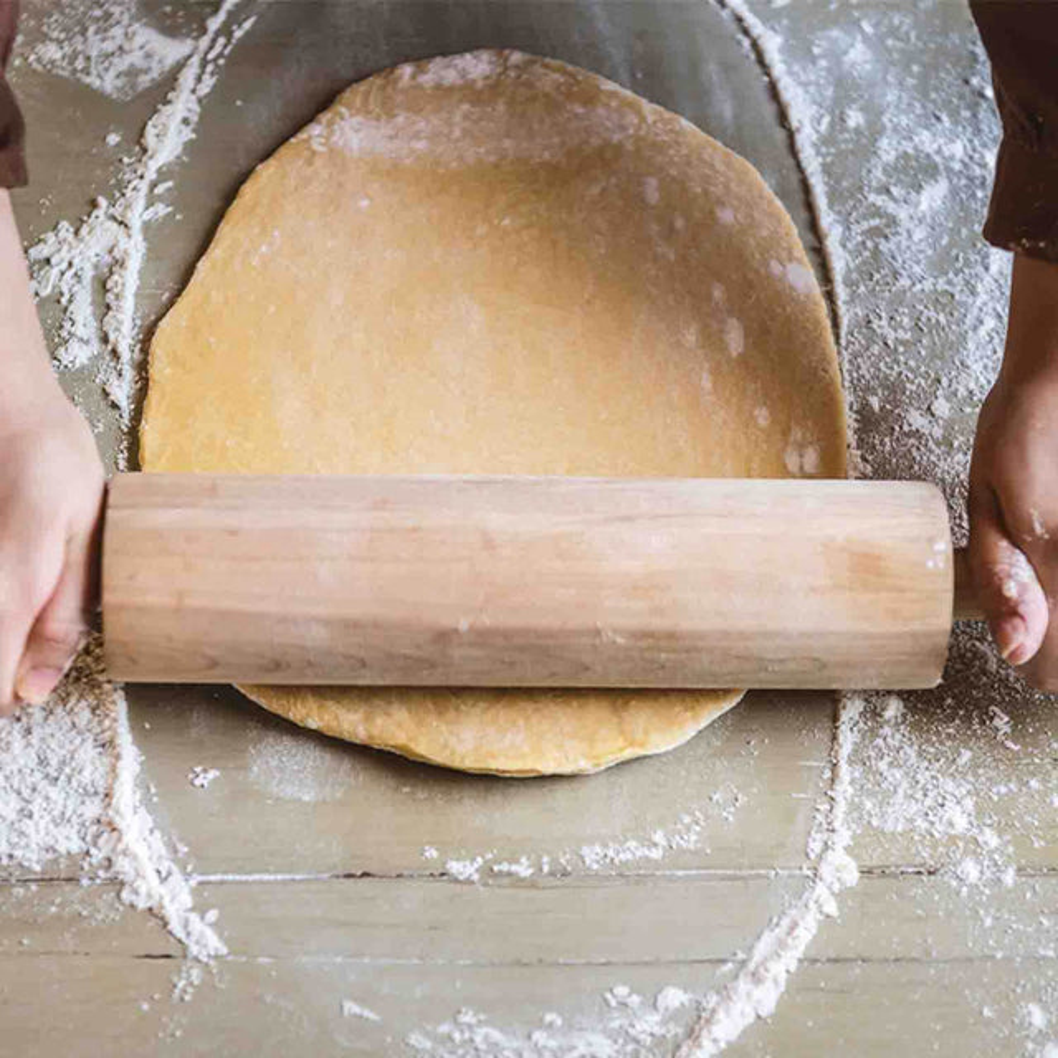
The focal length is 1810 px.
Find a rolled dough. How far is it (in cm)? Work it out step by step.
Location: (498, 344)
Edges: (220, 225), (840, 473)
Size in pixels = √((840 − 220)² + (473 − 225)²) = 668 px
Physical size ≈ 22.0 cm
Depth = focal length × physical size ÷ size in pixels = 1810 × 22.0 ÷ 668 = 59.6 cm
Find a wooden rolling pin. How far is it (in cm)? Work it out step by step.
Location: (526, 581)
Edges: (103, 581), (962, 600)
Size in pixels = √((962 − 103)² + (600 − 581)²) = 859 px
Physical size ≈ 24.3 cm
Depth = focal length × physical size ÷ size in pixels = 1810 × 24.3 ÷ 859 = 51.2 cm
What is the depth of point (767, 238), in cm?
61.6
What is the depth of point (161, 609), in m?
0.51
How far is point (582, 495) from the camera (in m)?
0.52
